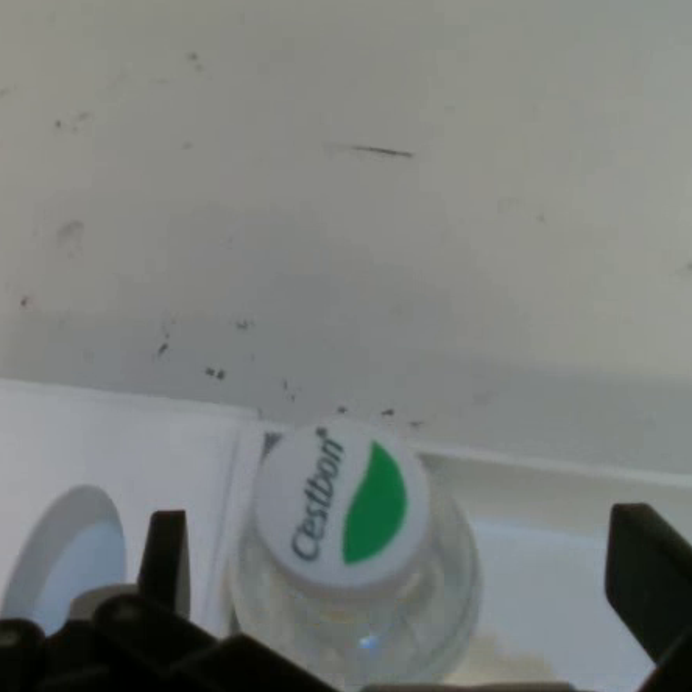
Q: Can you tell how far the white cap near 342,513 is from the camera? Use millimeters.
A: 164 mm or so.
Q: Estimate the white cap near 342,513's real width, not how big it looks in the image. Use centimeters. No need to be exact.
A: Probably around 3 cm.
